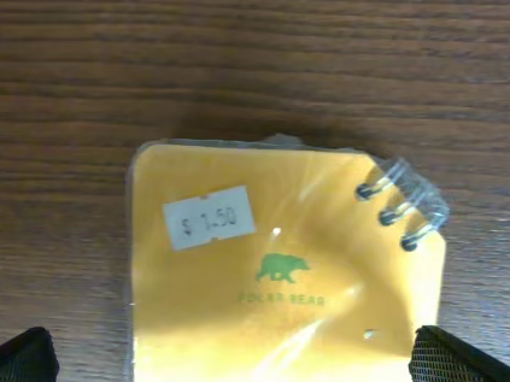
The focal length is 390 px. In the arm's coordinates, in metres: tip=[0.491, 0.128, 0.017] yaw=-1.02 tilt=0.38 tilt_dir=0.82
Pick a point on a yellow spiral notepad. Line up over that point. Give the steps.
Yellow spiral notepad: pixel (287, 294)
Spot straight below the gripper: (237, 337)
Error right in the picture ≈ 0.013 m
Error up in the picture ≈ 0.012 m
Picture right, in the arm's axes = (cos(yaw), sin(yaw)) = (cos(-1.02), sin(-1.02)) = (0.523, -0.852)
Picture up, in the arm's axes = (-sin(yaw), cos(yaw)) = (0.852, 0.523)
Move = error right × picture right + error up × picture up = 0.013 × (0.523, -0.852) + 0.012 × (0.852, 0.523) = (0.017, -0.005) m
New position = tip + move = (0.491, 0.128) + (0.017, -0.005) = (0.508, 0.123) m
Distance to move = √(0.017² + (-0.005)²) = 0.018 m
Lined up before the move (within 0.02 m)? 0.018 < 0.02, so yes
